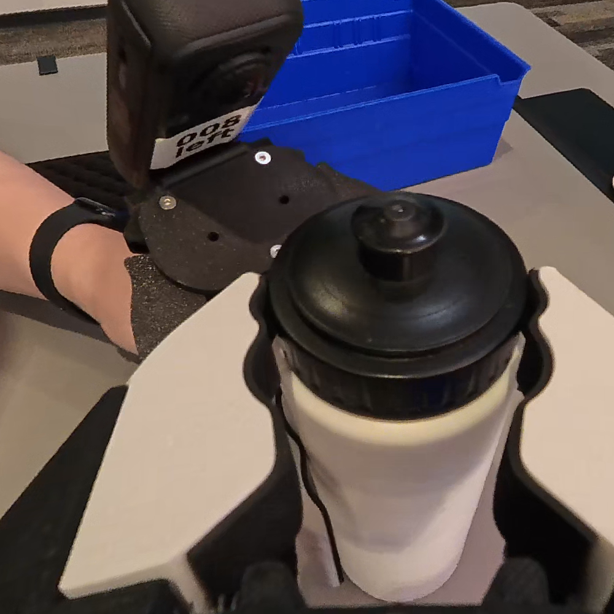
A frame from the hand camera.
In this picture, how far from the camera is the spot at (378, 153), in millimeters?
I'd say 414 mm.

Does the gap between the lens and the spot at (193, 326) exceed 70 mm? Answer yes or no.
Yes.

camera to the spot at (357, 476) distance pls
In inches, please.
Estimated at 5.5 in.

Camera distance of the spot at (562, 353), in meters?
Looks like 0.089 m.

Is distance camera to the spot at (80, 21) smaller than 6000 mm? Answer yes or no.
Yes.

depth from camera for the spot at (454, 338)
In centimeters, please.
10.3 cm.

